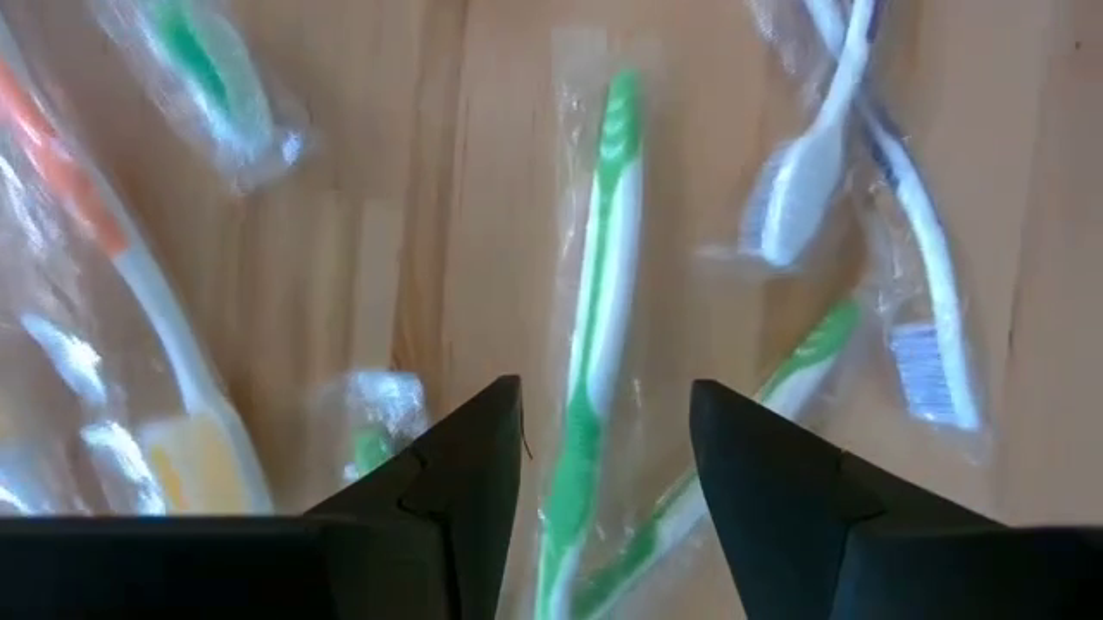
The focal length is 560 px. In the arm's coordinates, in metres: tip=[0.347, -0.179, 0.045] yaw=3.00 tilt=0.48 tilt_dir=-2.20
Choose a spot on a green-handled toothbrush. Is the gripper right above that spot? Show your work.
Green-handled toothbrush: at (593, 328)
Where the gripper would land: (577, 402)
Error right in the image ≈ 0.004 m
Error up in the image ≈ 0.018 m
Image right, in the arm's axes = (cos(yaw), sin(yaw)) = (cos(3.00), sin(3.00)) = (-0.990, 0.141)
Image up, in the arm's axes = (-sin(yaw), cos(yaw)) = (-0.141, -0.990)
Move = error right × image right + error up × image up = 0.004 × (-0.990, 0.141) + 0.018 × (-0.141, -0.990) = (-0.006, -0.017) m
Target = tip + move = (0.347, -0.179) + (-0.006, -0.017) = (0.341, -0.196) m
Length of the move = √((-0.006)² + (-0.017)²) = 0.018 m
Lined up (within 0.02 m)? 0.018 < 0.02, so yes
